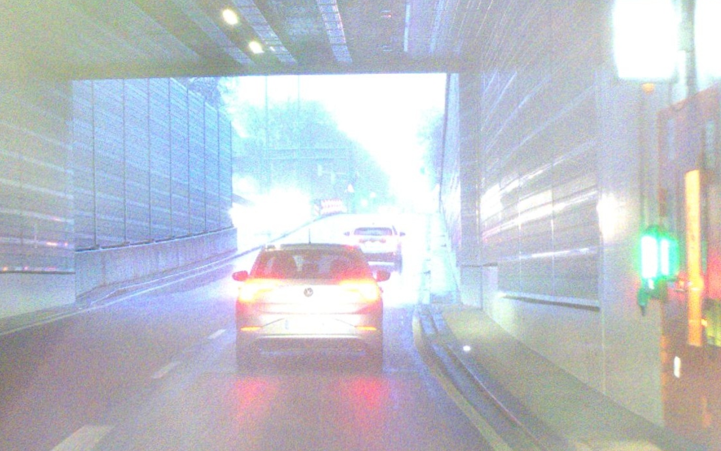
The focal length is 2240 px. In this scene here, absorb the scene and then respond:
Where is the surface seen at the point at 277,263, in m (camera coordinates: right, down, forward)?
(-0.91, 0.42, 24.79)

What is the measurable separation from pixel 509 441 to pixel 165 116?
46259 millimetres

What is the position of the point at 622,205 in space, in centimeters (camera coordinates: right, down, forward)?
(242, -18, 2070)

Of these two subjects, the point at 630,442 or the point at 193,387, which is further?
the point at 193,387

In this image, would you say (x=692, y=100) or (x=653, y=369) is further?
(x=653, y=369)

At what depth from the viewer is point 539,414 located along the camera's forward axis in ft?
60.1

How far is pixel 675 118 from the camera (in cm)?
1712

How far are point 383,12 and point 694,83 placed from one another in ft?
71.1

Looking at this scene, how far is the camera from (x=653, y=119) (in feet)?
59.5

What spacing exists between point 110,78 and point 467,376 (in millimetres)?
29407

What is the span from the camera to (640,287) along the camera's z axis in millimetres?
19295

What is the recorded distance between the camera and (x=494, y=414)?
18572mm

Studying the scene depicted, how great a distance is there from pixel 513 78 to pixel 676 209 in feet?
69.3

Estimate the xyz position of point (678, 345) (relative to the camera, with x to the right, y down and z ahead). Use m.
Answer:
(2.42, 0.91, 17.06)

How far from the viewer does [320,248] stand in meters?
25.2

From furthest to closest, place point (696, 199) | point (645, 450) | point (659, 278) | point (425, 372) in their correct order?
point (425, 372) → point (659, 278) → point (696, 199) → point (645, 450)

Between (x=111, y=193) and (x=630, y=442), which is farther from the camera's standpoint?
(x=111, y=193)

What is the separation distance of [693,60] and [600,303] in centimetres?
762

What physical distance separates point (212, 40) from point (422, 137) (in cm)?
1792

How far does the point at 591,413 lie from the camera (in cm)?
1829

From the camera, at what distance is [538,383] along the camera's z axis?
2173 cm

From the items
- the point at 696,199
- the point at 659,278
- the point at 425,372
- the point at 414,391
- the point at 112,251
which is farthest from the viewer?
the point at 112,251

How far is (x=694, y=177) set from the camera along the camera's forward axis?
16132 mm
